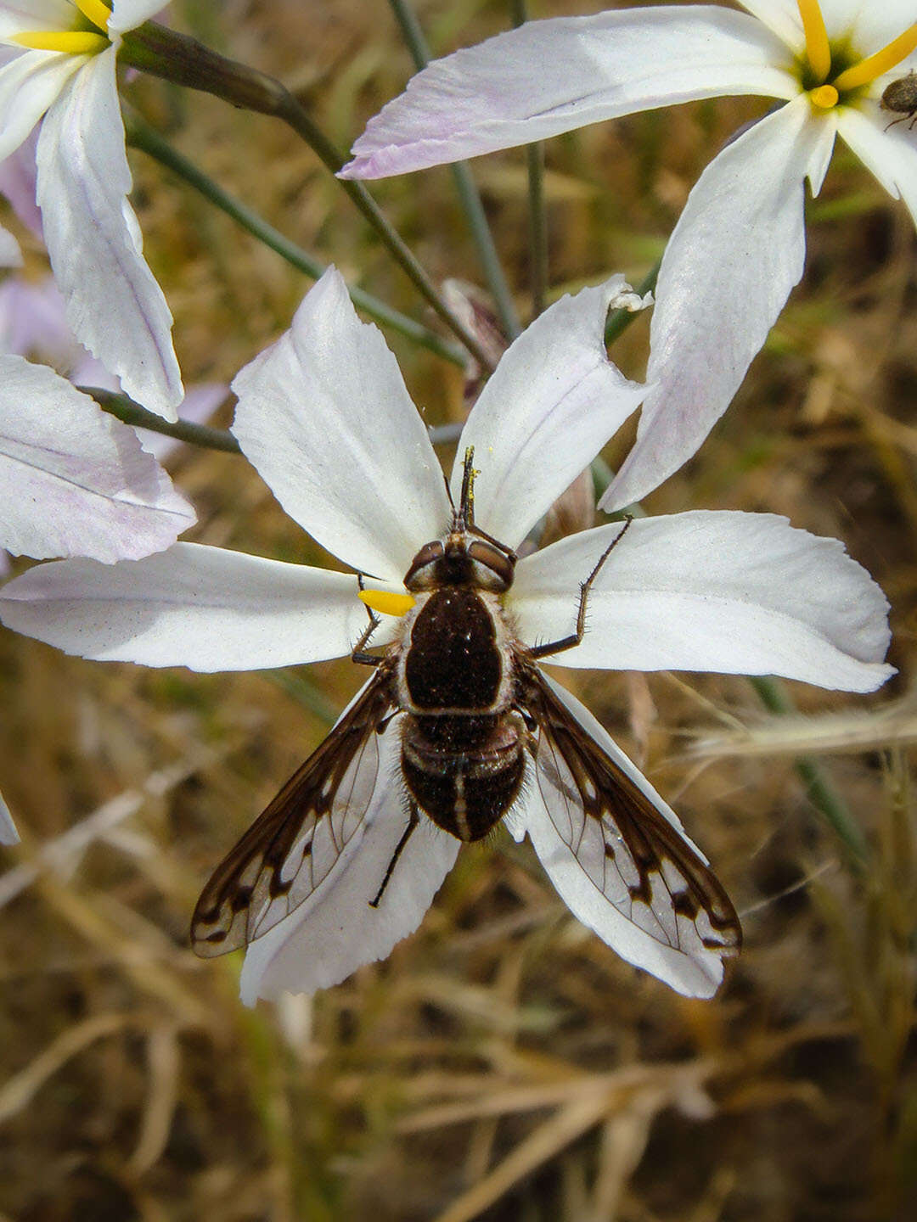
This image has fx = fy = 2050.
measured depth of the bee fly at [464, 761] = 3.6 in
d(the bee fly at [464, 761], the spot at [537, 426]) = 0.6 in
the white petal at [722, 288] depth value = 3.4 in
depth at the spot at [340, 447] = 3.7 in
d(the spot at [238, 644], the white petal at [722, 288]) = 1.0 in
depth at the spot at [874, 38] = 3.6 in
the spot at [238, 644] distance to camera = 3.6 in
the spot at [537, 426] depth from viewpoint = 3.6 in
